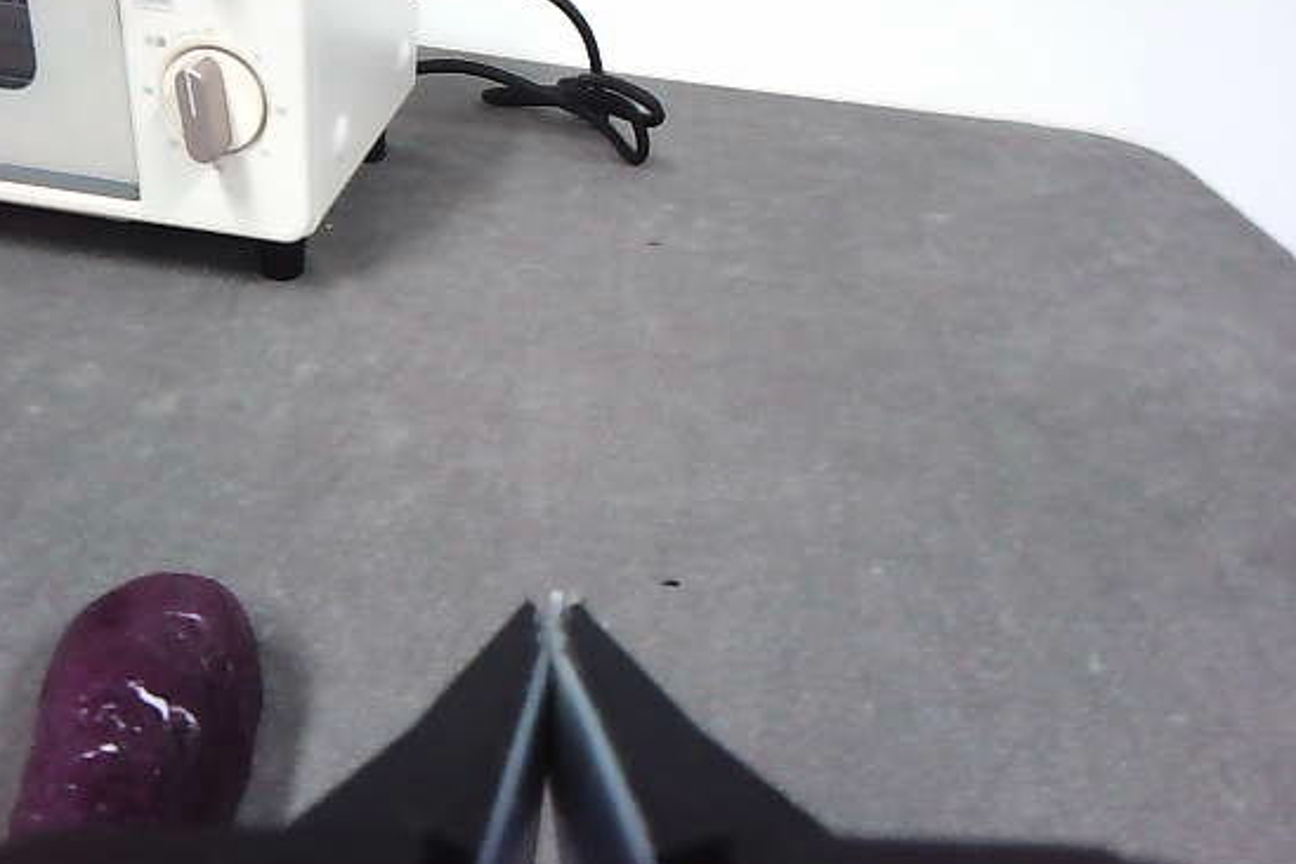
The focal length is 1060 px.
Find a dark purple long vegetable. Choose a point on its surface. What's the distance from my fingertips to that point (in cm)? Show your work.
Where the fingertips would meet: pixel (558, 626), depth ≈ 13.4 cm
Dark purple long vegetable: pixel (142, 711), depth ≈ 20.4 cm
Ahead = object depth - fingertip depth = 20.4 - 13.4 = 7.0 cm
Right of the fingertips ≈ -8.0 cm
Down from the fingertips ≈ 3.0 cm
Distance = sqrt(ahead^2 + right^2 + down^2) = sqrt(7.0^2 + (-8.0)^2 + 3.0^2) = 11.0 cm
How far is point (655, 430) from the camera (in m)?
0.383
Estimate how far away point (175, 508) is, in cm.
31.6
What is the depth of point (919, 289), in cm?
51.1
